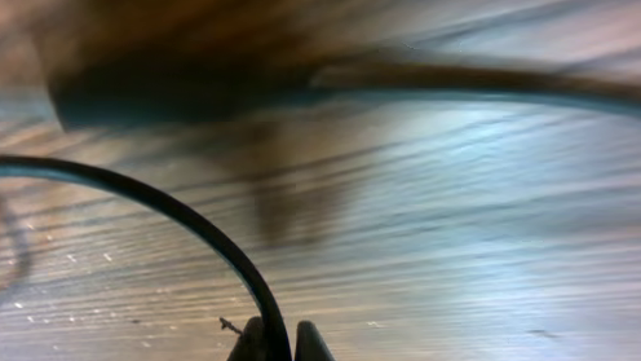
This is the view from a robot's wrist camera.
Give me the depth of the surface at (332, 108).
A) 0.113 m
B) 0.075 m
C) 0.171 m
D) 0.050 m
B) 0.075 m
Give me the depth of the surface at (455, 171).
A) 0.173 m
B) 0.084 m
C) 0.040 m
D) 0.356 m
B) 0.084 m
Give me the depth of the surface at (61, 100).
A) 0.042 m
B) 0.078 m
B) 0.078 m
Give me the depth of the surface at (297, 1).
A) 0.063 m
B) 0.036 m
A) 0.063 m
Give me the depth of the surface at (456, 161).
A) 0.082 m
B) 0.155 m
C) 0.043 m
A) 0.082 m
